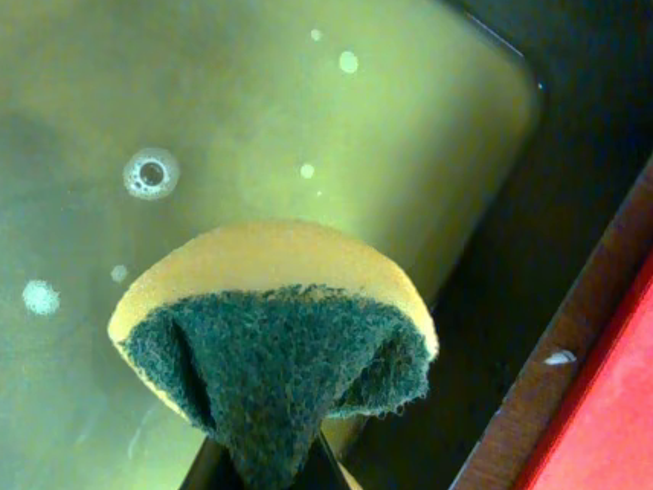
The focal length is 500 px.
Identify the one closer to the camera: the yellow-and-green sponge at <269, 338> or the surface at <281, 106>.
The yellow-and-green sponge at <269, 338>
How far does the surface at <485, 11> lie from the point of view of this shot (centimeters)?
14.9cm
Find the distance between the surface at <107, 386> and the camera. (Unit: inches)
5.3in
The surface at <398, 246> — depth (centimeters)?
15.6cm
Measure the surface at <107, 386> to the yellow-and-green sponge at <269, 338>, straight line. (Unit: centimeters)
9.2cm
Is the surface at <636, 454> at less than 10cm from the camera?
No
